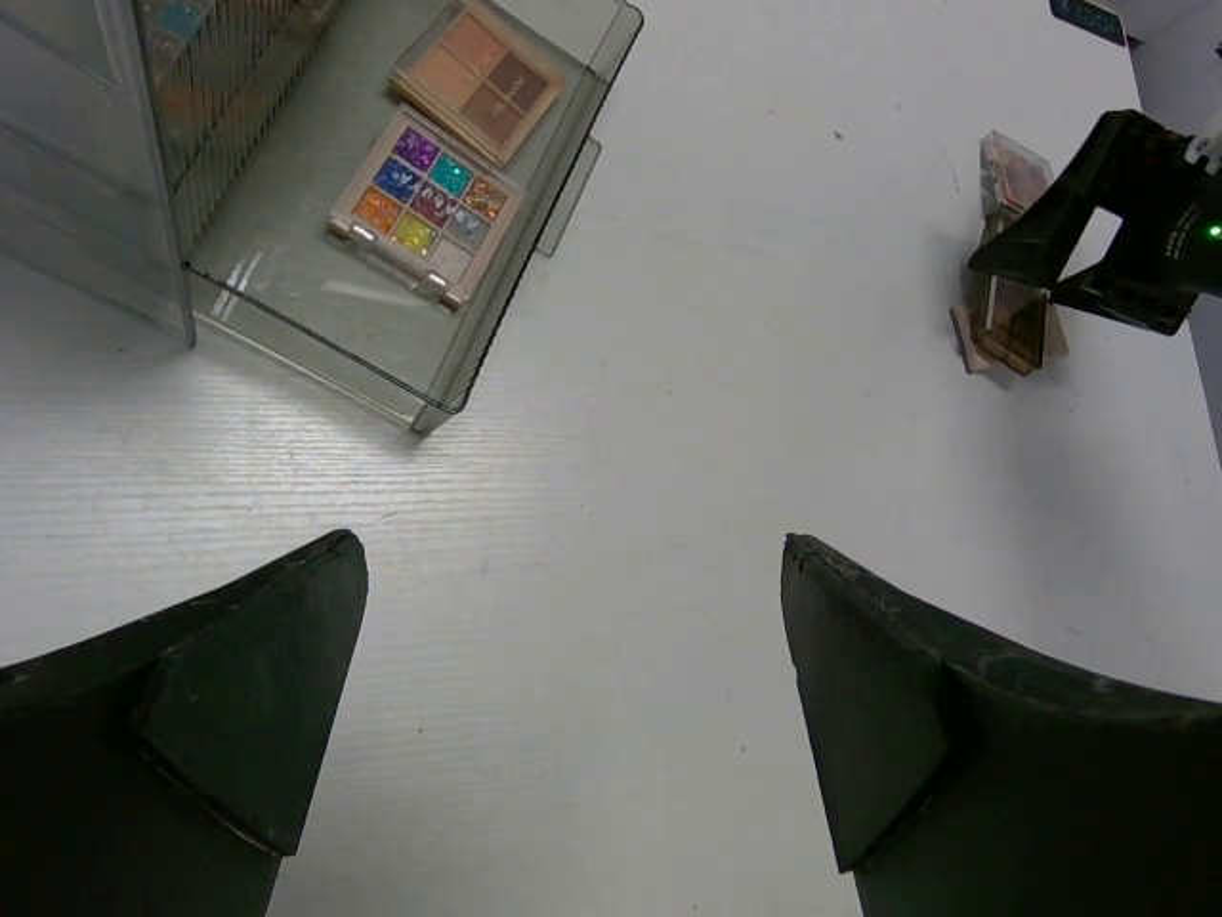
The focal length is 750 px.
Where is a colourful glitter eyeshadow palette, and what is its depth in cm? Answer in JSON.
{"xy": [426, 205], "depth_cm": 35.3}
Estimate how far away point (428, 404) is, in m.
0.300
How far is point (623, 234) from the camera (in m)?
0.410
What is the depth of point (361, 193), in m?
0.340
